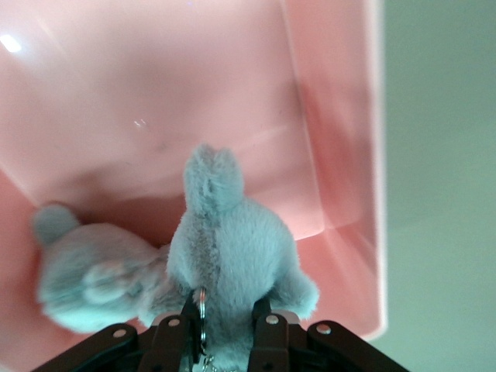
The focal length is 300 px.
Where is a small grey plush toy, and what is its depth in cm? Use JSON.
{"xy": [233, 248], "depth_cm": 13.2}
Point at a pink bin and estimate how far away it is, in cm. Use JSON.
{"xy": [114, 87], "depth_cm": 18.9}
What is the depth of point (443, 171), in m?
0.256
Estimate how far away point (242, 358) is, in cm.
12.3
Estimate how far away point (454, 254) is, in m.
0.323
